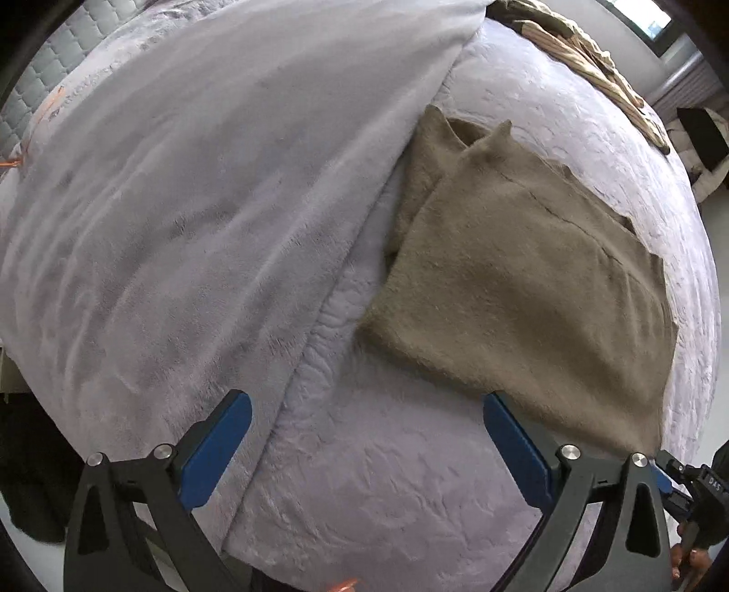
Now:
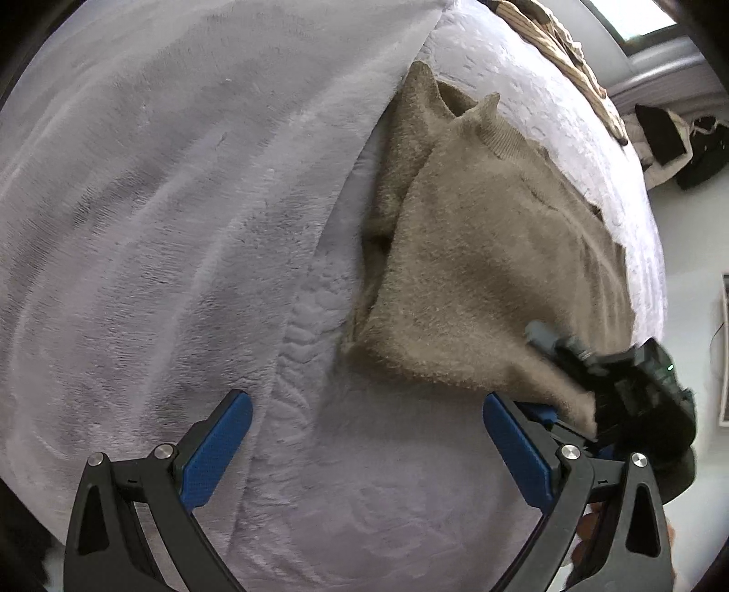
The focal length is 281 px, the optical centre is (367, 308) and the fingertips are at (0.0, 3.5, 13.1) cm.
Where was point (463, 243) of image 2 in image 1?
[466, 255]
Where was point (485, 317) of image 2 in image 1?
[487, 317]
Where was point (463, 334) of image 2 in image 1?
[461, 328]
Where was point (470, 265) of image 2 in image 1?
[472, 273]
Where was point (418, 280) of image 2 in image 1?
[418, 284]
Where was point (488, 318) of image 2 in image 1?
[490, 319]
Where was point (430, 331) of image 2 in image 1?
[427, 325]
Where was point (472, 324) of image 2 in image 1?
[471, 323]
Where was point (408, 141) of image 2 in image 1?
[420, 176]
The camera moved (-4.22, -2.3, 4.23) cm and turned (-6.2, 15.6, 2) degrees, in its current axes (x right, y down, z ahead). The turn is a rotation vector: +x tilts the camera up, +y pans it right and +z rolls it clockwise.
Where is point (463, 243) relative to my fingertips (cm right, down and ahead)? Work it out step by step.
Same point in image 1: (466, 255)
Lens distortion: small
Corrected for the turn = (466, 255) rotated by (6.2, -15.6, -2) degrees = (385, 224)
Parallax in x = 385 − 463 = -78 px
Pixels from centre = 385 − 367 = 18 px
Depth = (focal length × move right − pixels from centre × move ahead) / parallax = (281 × (-4.22) − 18 × 4.23) / (-78) = (-1185.82 − 76.14) / (-78) = -1261.96 / (-78) = 16.2 cm
Right of the camera ≈ 6.0 cm
Down from the camera ≈ -4.1 cm
From the fingertips = (right, down, depth) − fingertips = (6.0, -4.1, 16.2) − (0.0, 3.5, 13.1) = (6.0, -7.6, 3.1) cm
If I closed now, would that point be between the fingertips? no
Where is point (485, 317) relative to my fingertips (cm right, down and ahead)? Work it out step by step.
Same point in image 1: (487, 317)
Lens distortion: small
Corrected for the turn = (487, 317) rotated by (6.2, -15.6, -2) degrees = (404, 284)
Parallax in x = 404 − 485 = -81 px
Pixels from centre = 404 − 367 = 37 px
Depth = (focal length × move right − pixels from centre × move ahead) / parallax = (281 × (-4.22) − 37 × 4.23) / (-81) = (-1185.82 − 156.51) / (-81) = -1342.33 / (-81) = 16.6 cm
Right of the camera ≈ 7.5 cm
Down from the camera ≈ 0.5 cm
From the fingertips = (right, down, depth) − fingertips = (7.5, 0.5, 16.6) − (0.0, 3.5, 13.1) = (7.5, -3.0, 3.5) cm
If I closed now, would that point be between the fingertips? no
